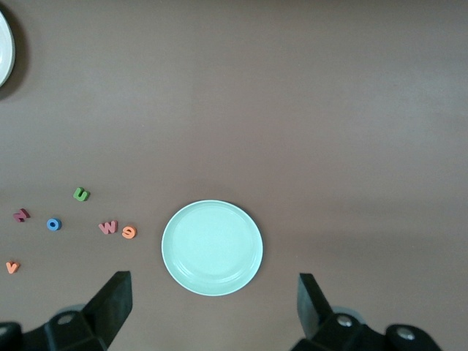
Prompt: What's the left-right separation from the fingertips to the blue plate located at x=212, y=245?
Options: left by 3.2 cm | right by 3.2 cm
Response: left by 3.2 cm

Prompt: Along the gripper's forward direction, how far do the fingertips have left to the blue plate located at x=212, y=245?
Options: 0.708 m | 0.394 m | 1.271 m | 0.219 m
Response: 0.394 m

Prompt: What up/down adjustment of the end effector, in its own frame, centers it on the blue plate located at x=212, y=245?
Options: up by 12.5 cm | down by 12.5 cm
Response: down by 12.5 cm

